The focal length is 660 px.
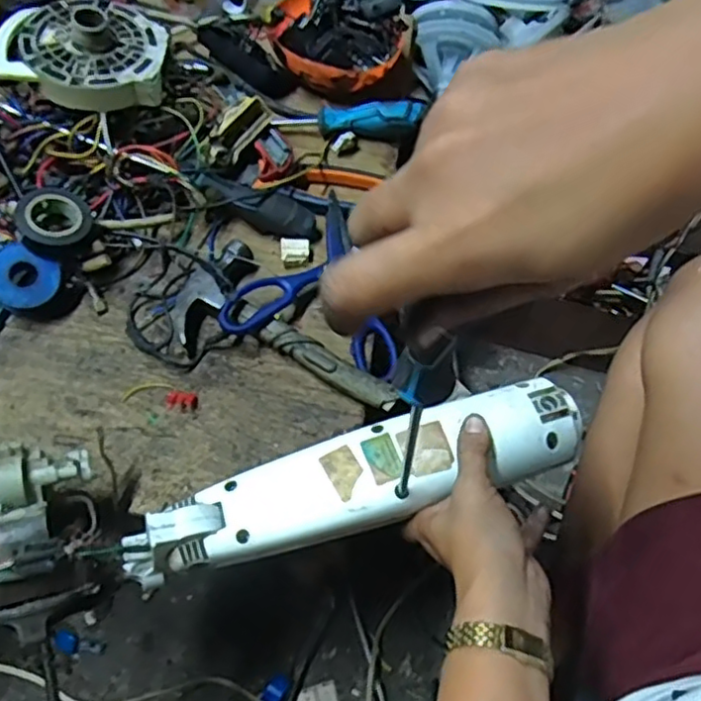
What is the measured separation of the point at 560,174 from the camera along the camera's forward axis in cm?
18.3

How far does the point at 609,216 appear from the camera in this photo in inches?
7.35

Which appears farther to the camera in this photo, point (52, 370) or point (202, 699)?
point (202, 699)

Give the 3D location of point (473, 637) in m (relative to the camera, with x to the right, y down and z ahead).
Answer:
(0.063, 0.147, 0.340)

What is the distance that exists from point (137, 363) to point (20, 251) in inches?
5.11

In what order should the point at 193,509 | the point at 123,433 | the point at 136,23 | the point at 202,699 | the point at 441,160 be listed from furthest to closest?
the point at 202,699, the point at 136,23, the point at 123,433, the point at 193,509, the point at 441,160

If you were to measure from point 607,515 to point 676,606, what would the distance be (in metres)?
0.131

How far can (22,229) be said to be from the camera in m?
0.528

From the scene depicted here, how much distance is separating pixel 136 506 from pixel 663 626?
0.374 meters

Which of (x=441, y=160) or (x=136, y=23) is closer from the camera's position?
(x=441, y=160)

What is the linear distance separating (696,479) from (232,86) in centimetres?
57.6

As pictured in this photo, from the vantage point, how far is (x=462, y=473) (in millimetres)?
411

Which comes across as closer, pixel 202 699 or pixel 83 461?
pixel 83 461

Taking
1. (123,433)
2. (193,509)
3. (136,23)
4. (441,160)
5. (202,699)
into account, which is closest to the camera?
(441,160)

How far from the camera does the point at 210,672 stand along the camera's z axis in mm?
713

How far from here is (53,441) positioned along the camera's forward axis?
50.2 cm

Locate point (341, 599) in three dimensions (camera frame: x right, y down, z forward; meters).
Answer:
(-0.011, 0.285, 0.756)

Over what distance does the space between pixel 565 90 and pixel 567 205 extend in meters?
0.032

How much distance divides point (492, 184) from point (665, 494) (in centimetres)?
40.5

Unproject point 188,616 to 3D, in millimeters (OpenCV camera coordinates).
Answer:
(-183, 300, 746)

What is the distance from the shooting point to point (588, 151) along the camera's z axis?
18.3 centimetres

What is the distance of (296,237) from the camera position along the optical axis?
59.6 cm

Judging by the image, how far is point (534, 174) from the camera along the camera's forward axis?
0.184 m
